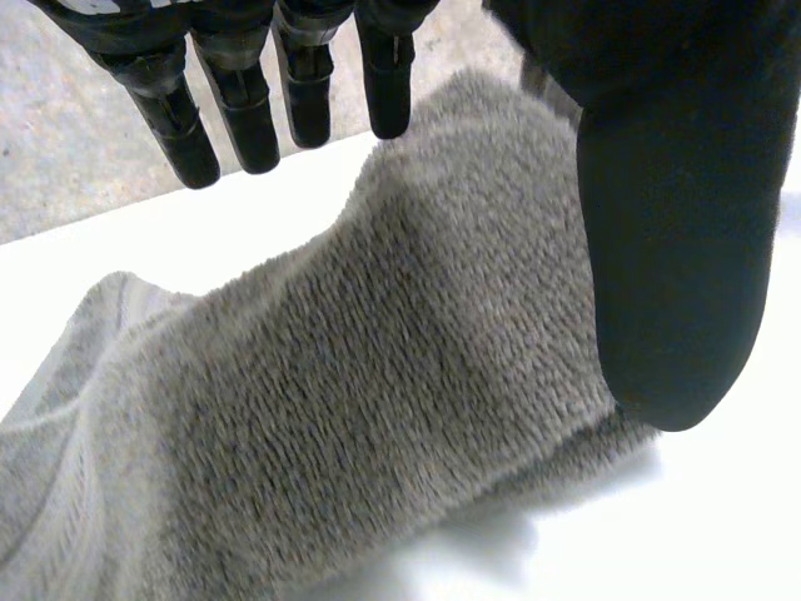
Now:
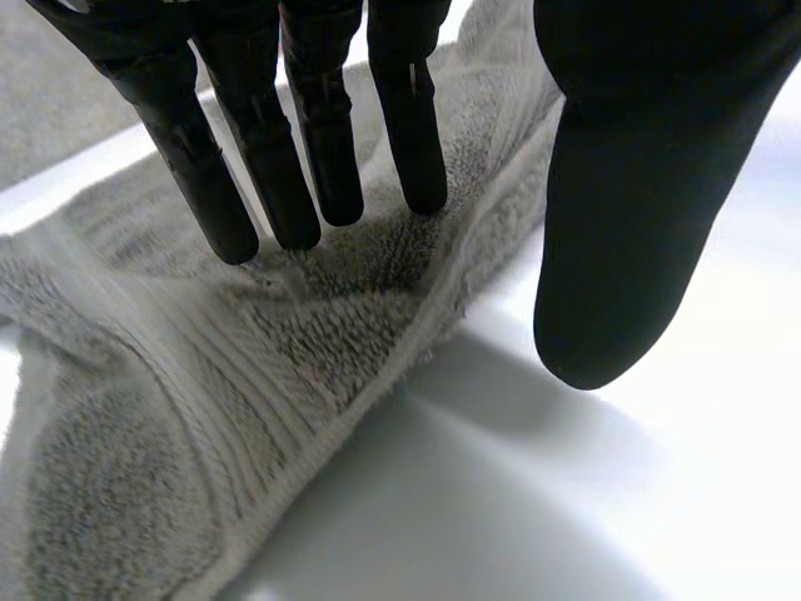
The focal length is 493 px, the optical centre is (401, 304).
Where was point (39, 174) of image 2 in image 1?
[46, 233]
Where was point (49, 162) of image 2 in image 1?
[59, 222]
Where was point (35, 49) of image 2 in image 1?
[71, 125]
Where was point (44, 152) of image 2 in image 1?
[56, 213]
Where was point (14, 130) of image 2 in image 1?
[33, 191]
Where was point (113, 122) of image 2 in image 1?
[128, 194]
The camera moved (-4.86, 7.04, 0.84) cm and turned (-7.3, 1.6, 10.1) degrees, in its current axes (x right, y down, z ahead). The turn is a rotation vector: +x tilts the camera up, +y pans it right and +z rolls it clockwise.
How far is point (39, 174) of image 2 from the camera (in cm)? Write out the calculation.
Same point in image 1: (46, 233)
Lens distortion: small
Without the rotation = (46, 233) rotated by (7.3, -1.6, -10.1) degrees = (5, 234)
Disparity in y = 234 - 174 = 60 px
Pixels from centre = 234 - 304 = -70 px
Depth = (focal length × move down - pixels from centre × move ahead) / disparity = (493 × 7.04 - (-70) × 0.84) / 60 = (3470.72 - (-58.8)) / 60 = 3529.52 / 60 = 58.8 cm
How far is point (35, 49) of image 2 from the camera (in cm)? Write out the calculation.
Same point in image 1: (71, 125)
Lens distortion: small
Without the rotation = (71, 125) rotated by (7.3, -1.6, -10.1) degrees = (-1, 114)
Disparity in y = 114 - 49 = 65 px
Pixels from centre = 114 - 304 = -190 px
Depth = (focal length × move down - pixels from centre × move ahead) / disparity = (493 × 7.04 - (-190) × 0.84) / 65 = (3470.72 - (-159.6)) / 65 = 3630.32 / 65 = 55.9 cm
